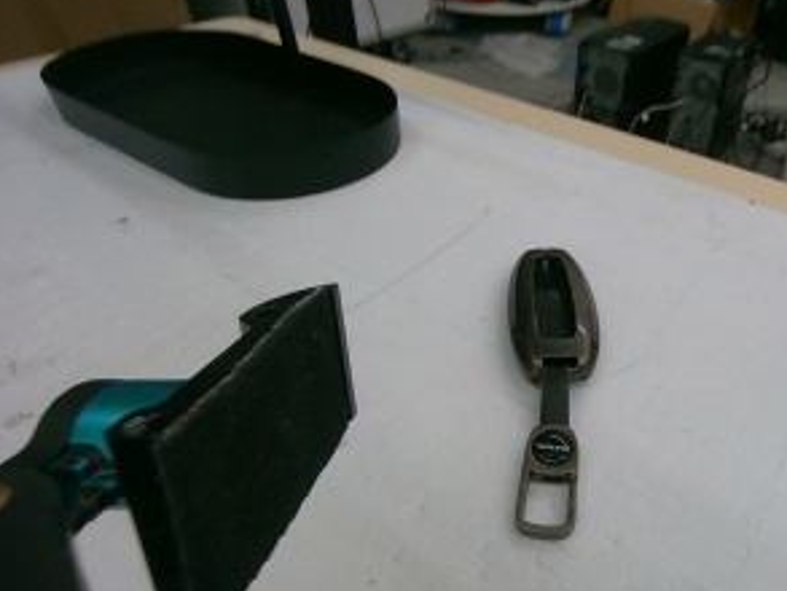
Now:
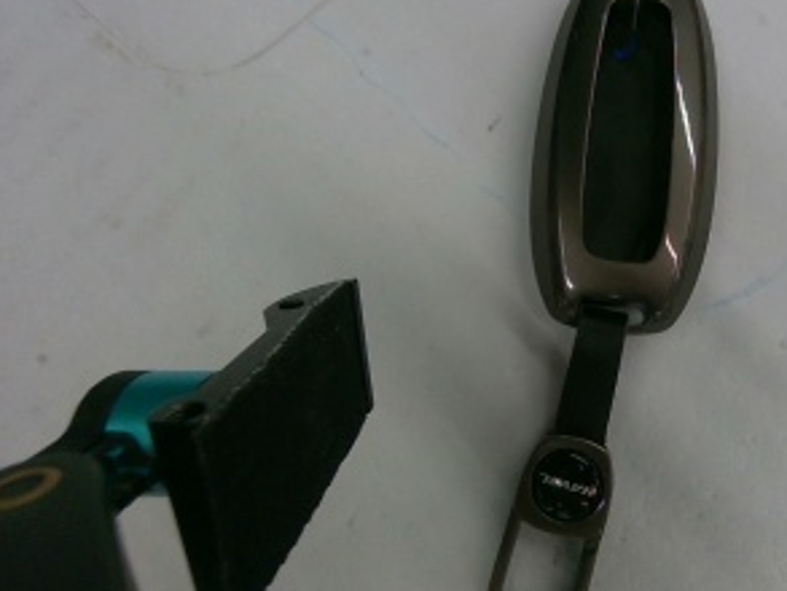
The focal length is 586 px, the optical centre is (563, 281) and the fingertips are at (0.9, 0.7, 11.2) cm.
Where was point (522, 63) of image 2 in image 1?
[495, 294]
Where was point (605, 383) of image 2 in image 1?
[563, 395]
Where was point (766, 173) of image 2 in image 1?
[624, 320]
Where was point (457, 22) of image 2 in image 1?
[461, 283]
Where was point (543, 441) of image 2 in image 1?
[534, 431]
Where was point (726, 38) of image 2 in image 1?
[590, 273]
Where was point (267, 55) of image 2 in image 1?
[362, 305]
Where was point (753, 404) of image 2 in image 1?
[647, 413]
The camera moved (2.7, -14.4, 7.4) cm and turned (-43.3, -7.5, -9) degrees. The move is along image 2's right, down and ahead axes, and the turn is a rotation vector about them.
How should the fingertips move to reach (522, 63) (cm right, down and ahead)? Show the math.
Match in image 1: (495, 294)
Lens distortion: small
Corrected for the turn = (495, 294) rotated by (43.3, 7.5, 9) degrees = (609, -253)
Disparity in y = -253 - 63 = -316 px
Pixels from centre = -253 - 281 = -534 px
Depth = (focal length * move down - pixels from centre * move ahead) / disparity = (586 * (-14.4) - (-534) * 7.4) / (-316) = (-8438.4 - (-3951.6)) / (-316) = -4486.8 / (-316) = 14.2 cm
Right of the camera = (x - centre x) * depth / focal length = (522 - 563) * 14.2 / 586 = -1.0 cm
Down from the camera = (y - centre y) * depth / focal length = (63 - 281) * 14.2 / 586 = -5.3 cm
Offset = (right, down, depth) - fingertips = (-1.0, -5.3, 14.2) - (0.9, 0.7, 11.2) = (-1.9, -6.0, 3.0) cm
If I closed now, would that point be between the fingertips? no
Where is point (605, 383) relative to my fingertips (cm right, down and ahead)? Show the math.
Match in image 1: (563, 395)
Lens distortion: small
Corrected for the turn = (563, 395) rotated by (43.3, 7.5, 9) degrees = (670, -83)
Disparity in y = -83 - 383 = -466 px
Pixels from centre = -83 - 281 = -364 px
Depth = (focal length * move down - pixels from centre * move ahead) / disparity = (586 * (-14.4) - (-364) * 7.4) / (-466) = (-8438.4 - (-2693.6)) / (-466) = -5744.8 / (-466) = 12.3 cm
Right of the camera = (x - centre x) * depth / focal length = (605 - 563) * 12.3 / 586 = 0.9 cm
Down from the camera = (y - centre y) * depth / focal length = (383 - 281) * 12.3 / 586 = 2.1 cm
Offset = (right, down, depth) - fingertips = (0.9, 2.1, 12.3) - (0.9, 0.7, 11.2) = (0.0, 1.4, 1.1) cm
If I closed now, would that point be between the fingertips? maybe
